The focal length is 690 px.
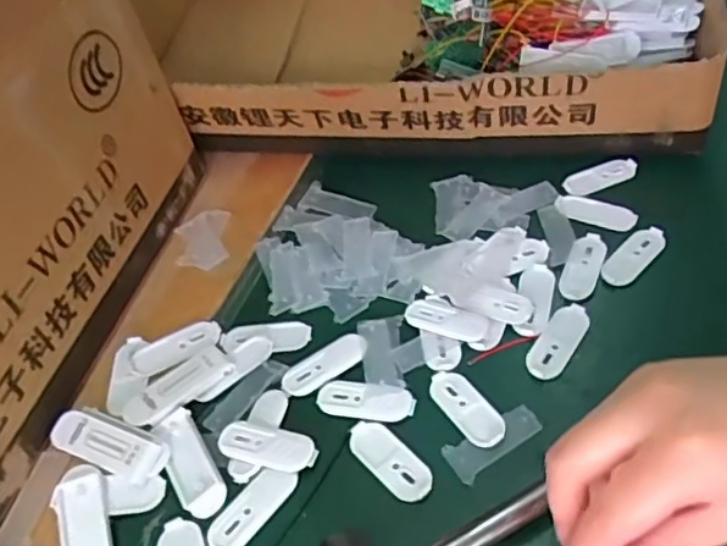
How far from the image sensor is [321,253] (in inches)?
16.60

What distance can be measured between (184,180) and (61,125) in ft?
0.37

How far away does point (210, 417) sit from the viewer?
0.37 m

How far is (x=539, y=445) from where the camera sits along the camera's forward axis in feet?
1.05

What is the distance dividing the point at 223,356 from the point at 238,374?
1.3 cm

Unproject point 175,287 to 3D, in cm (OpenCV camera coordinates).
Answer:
(-11.1, 0.9, 42.9)

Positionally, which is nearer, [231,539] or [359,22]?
[231,539]

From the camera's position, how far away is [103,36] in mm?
383

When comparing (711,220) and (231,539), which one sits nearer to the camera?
(231,539)

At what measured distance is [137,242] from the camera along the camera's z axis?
0.42 meters

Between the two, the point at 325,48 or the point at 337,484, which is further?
the point at 325,48

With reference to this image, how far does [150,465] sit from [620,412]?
225 millimetres

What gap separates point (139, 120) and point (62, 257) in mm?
100

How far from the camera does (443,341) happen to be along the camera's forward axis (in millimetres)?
369

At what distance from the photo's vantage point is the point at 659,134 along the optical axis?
0.42m

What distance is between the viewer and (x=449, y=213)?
17.31 inches

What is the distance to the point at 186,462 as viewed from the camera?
1.137 ft

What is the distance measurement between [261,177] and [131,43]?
12.1 cm

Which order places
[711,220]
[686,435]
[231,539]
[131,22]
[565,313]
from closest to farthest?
[686,435] < [231,539] < [565,313] < [131,22] < [711,220]

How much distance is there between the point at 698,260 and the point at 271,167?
1.004 feet

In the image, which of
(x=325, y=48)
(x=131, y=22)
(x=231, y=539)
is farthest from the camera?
(x=325, y=48)

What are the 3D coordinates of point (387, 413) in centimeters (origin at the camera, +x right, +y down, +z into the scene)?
(1.3, 7.1, 34.7)

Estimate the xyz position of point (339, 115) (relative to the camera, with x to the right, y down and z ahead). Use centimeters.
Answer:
(-1.4, -10.1, 45.1)
